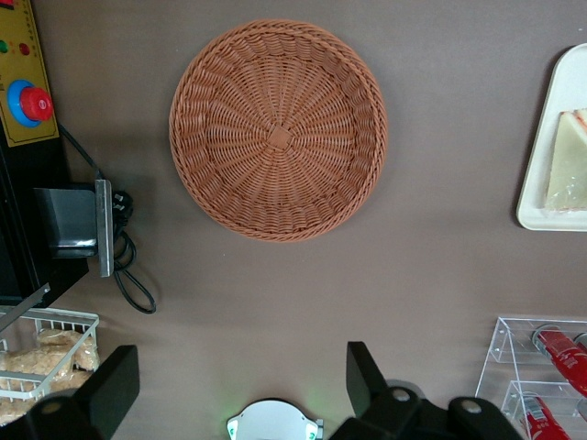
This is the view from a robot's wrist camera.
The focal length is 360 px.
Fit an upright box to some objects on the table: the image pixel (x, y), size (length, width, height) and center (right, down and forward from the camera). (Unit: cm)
1. round brown wicker basket: [278, 129], [28.3, 28.2, 5.8], [-2.0, -11.5, 50.4] cm

